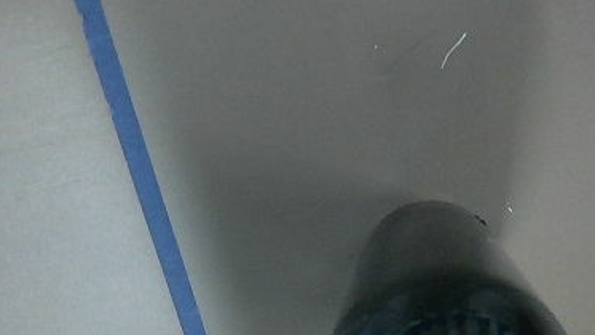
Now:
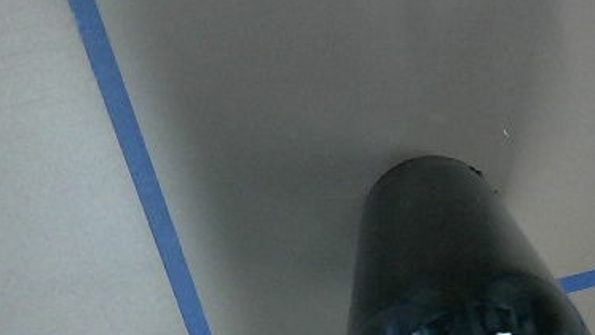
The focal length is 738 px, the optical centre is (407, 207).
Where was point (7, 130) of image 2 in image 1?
[42, 211]
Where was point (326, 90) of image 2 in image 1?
[340, 171]
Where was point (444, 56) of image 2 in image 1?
[451, 139]
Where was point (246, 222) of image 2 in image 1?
[264, 296]
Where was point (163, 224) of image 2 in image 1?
[185, 298]
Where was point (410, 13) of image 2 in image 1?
[419, 100]
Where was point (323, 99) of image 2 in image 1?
[337, 180]
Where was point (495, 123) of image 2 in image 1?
[500, 201]
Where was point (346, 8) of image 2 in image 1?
[360, 97]
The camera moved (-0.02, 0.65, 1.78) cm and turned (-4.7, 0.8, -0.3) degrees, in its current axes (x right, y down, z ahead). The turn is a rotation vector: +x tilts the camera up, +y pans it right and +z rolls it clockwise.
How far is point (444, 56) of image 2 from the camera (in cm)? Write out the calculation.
In image 1: (451, 139)
Lens distortion: small
Corrected for the turn = (451, 139) rotated by (4.7, -0.8, 0.3) degrees = (442, 78)
Parallax in y = 78 - 56 = 22 px
Pixels from centre = 78 - 207 = -129 px
Depth = (focal length * move down - pixels from centre * move ahead) / parallax = (738 * 0.65 - (-129) * 1.78) / 22 = (479.7 - (-229.62)) / 22 = 709.32 / 22 = 32.2 cm
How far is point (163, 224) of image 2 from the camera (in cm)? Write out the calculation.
In image 1: (185, 298)
Lens distortion: small
Corrected for the turn = (185, 298) rotated by (4.7, -0.8, 0.3) degrees = (175, 236)
Parallax in x = 175 - 163 = 12 px
Pixels from centre = 175 - 407 = -232 px
Depth = (focal length * move right - pixels from centre * move ahead) / parallax = (738 * (-0.02) - (-232) * 1.78) / 12 = (-14.76 - (-412.96)) / 12 = 398.2 / 12 = 33.2 cm
